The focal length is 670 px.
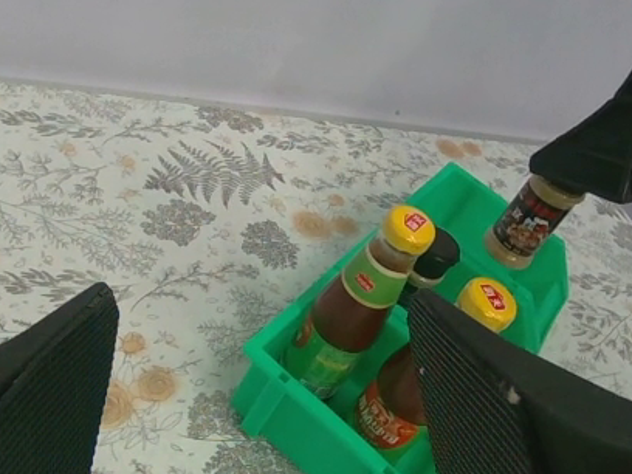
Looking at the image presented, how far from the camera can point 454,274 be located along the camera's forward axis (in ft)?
2.000

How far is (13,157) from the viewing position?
592 millimetres

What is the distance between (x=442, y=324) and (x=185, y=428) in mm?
393

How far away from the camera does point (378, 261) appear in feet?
1.416

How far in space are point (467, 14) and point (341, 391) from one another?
0.493 meters

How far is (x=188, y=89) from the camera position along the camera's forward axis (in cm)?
75.6

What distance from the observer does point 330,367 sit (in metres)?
0.488

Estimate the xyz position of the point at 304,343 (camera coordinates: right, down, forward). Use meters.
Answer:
(-0.009, 0.077, 0.492)

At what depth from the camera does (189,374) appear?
512 millimetres

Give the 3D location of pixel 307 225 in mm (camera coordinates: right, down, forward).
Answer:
(-10, -12, 679)

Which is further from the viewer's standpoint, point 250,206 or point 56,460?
point 250,206

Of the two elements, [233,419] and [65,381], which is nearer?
[65,381]

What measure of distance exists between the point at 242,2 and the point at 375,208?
10.41 inches

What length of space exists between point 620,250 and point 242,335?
552 millimetres

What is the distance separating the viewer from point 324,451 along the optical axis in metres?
0.461

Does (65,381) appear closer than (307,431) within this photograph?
Yes

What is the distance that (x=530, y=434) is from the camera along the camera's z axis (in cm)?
8.4
